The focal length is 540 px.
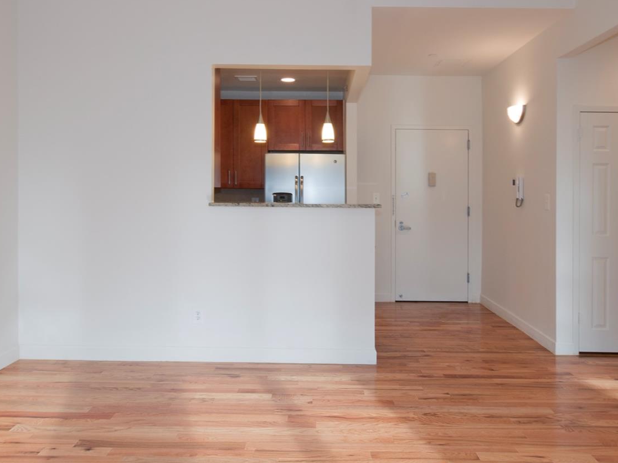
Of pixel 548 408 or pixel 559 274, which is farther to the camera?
pixel 559 274

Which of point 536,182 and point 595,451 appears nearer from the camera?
point 595,451

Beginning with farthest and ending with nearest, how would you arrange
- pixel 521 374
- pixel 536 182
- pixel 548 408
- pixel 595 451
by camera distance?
pixel 536 182
pixel 521 374
pixel 548 408
pixel 595 451

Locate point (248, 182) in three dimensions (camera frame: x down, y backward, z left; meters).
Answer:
(-0.58, -6.25, 0.71)

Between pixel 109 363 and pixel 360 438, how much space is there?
2.03 meters

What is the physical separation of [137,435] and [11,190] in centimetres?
210

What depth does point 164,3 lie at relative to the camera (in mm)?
3799

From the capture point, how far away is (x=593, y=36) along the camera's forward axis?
11.7ft

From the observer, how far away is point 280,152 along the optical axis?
6.04 metres

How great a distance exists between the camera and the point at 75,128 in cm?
384

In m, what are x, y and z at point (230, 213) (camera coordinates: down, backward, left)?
(-0.14, -3.91, 0.57)

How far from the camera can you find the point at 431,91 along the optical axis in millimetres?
6002

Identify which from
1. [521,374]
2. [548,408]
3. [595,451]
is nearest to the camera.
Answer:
[595,451]

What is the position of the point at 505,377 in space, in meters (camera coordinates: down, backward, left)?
(0.96, -3.66, -1.30)

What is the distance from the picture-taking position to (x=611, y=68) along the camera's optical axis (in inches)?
162

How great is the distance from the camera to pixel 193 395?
327 cm

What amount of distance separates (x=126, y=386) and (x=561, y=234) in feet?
10.8

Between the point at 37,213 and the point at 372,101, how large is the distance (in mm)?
3651

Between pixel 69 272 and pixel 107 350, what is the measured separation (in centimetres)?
62

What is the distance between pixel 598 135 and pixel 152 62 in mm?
3429

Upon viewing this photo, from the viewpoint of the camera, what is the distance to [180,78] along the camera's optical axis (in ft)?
12.6

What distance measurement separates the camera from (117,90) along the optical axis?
3839 mm

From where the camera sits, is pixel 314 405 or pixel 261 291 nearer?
pixel 314 405
